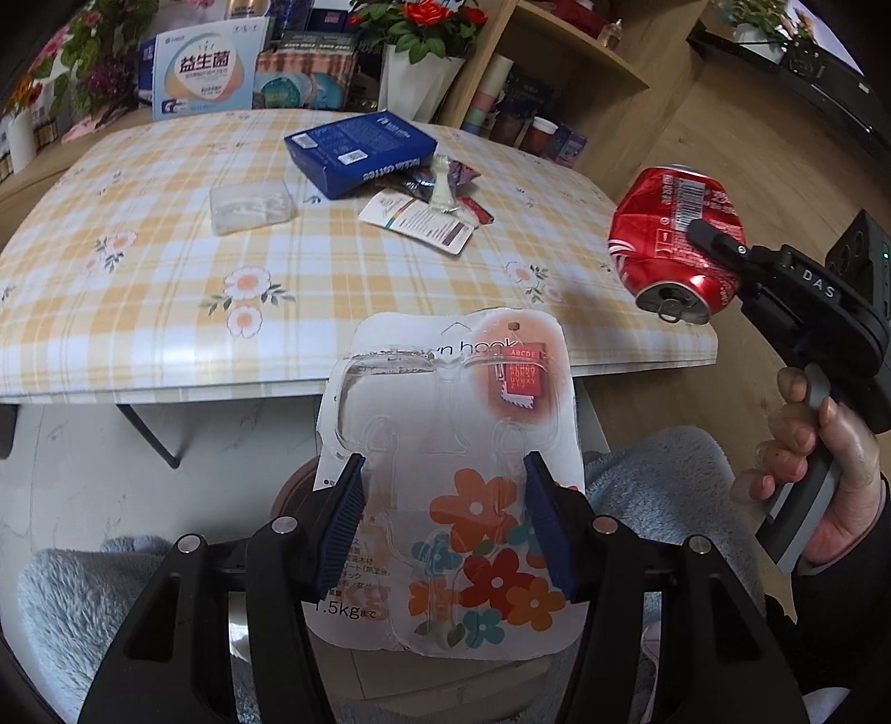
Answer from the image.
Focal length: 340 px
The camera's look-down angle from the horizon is 50°.
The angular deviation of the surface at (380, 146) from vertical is 75°.
